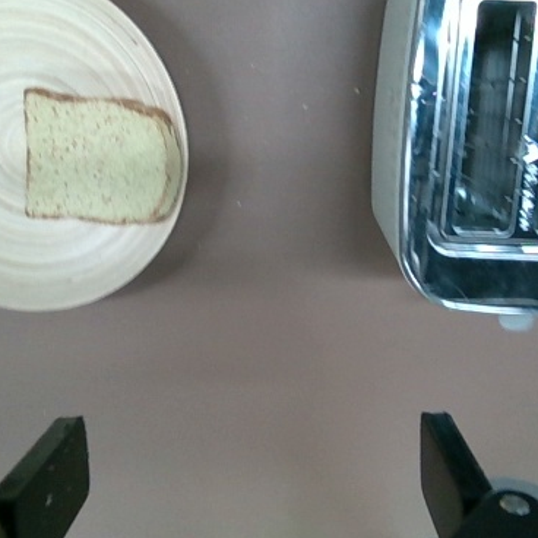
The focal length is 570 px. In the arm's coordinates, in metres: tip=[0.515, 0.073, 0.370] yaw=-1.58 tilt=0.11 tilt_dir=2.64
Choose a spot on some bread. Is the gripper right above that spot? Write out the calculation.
Bread: at (104, 157)
Going straight down, the gripper lands at: (296, 197)
Gap right in the image ~ -0.164 m
Gap up in the image ~ 0.042 m
Image right, in the arm's axes = (cos(yaw), sin(yaw)) = (cos(-1.58), sin(-1.58)) = (-0.009, -1.000)
Image up, in the arm's axes = (-sin(yaw), cos(yaw)) = (1.000, -0.009)
Move = gap right * image right + gap up * image up = -0.164 * (-0.009, -1.000) + 0.042 * (1.000, -0.009) = (0.043, 0.164) m
New position = tip + move = (0.515, 0.073) + (0.043, 0.164) = (0.558, 0.237) m
Length of the move = sqrt(0.043**2 + 0.164**2) = 0.170 m
Lined up (within 0.02 m)? 0.170 >= 0.02, so no
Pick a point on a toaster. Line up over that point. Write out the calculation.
Toaster: at (529, 27)
Going straight down, the gripper lands at: (296, 197)
Gap right in the image ~ 0.143 m
Gap up in the image ~ 0.131 m
Image right, in the arm's axes = (cos(yaw), sin(yaw)) = (cos(-1.58), sin(-1.58)) = (-0.009, -1.000)
Image up, in the arm's axes = (-sin(yaw), cos(yaw)) = (1.000, -0.009)
Move = gap right * image right + gap up * image up = 0.143 * (-0.009, -1.000) + 0.131 * (1.000, -0.009) = (0.130, -0.144) m
New position = tip + move = (0.515, 0.073) + (0.130, -0.144) = (0.645, -0.071) m
Length of the move = sqrt(0.130**2 + (-0.144)**2) = 0.194 m
Lined up before moving (within 0.02 m)? 0.194 >= 0.02, so no
